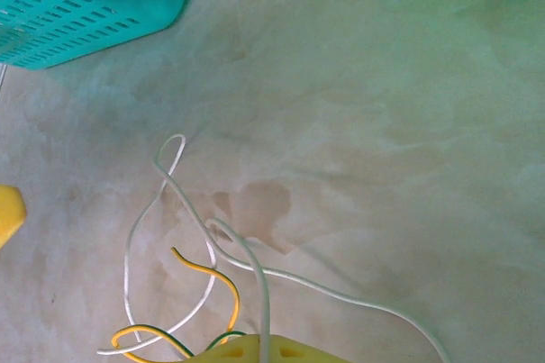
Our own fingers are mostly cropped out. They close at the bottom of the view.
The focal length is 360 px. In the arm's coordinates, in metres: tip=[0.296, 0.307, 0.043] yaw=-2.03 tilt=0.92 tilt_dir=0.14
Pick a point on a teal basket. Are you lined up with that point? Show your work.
Teal basket: at (25, 33)
Going straight down, the gripper lands at: (314, 345)
Offset right in the picture ≈ -0.158 m
Offset up in the picture ≈ 0.175 m
Picture right, in the arm's axes = (cos(yaw), sin(yaw)) = (cos(-2.03), sin(-2.03)) = (-0.443, -0.896)
Picture up, in the arm's axes = (-sin(yaw), cos(yaw)) = (0.896, -0.443)
Move = offset right × picture right + offset up × picture up = -0.158 × (-0.443, -0.896) + 0.175 × (0.896, -0.443) = (0.227, 0.064) m
Goal = tip + move = (0.296, 0.307) + (0.227, 0.064) = (0.523, 0.371) m
Distance to move = √(0.227² + 0.064²) = 0.236 m
Lined up (within 0.02 m)? 0.236 ≥ 0.02, so no
